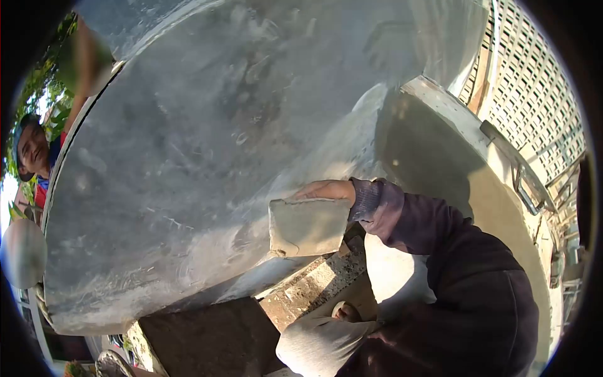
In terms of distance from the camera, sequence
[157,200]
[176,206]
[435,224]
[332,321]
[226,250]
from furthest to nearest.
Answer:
[226,250], [332,321], [435,224], [176,206], [157,200]

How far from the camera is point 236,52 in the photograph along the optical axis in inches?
4.96

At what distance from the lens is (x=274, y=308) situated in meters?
1.935

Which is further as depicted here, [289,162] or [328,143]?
[328,143]

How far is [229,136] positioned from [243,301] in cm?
100.6

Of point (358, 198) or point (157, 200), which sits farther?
point (358, 198)

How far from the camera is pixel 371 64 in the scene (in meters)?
0.252

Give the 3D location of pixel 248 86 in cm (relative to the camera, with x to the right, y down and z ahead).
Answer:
(-4.9, -11.7, 16.5)

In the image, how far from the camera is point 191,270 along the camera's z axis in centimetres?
37.0

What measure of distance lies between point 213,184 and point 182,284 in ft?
1.062

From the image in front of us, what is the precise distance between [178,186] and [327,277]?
183.2 centimetres

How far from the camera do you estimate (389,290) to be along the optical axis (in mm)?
356

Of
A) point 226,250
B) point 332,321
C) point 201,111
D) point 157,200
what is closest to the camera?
point 201,111

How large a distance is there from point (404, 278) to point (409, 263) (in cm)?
3.3

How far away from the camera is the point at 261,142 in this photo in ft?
0.801

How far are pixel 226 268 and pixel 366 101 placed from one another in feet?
1.755

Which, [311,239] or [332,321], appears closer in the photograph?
[311,239]

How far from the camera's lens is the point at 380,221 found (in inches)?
11.06

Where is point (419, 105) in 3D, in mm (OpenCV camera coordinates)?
(294, -235, 354)

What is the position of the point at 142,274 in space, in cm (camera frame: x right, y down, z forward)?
(-28.1, 12.9, 25.0)

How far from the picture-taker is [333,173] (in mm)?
514

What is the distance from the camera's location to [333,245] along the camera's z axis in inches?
10.64

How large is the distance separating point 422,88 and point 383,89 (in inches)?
5.76
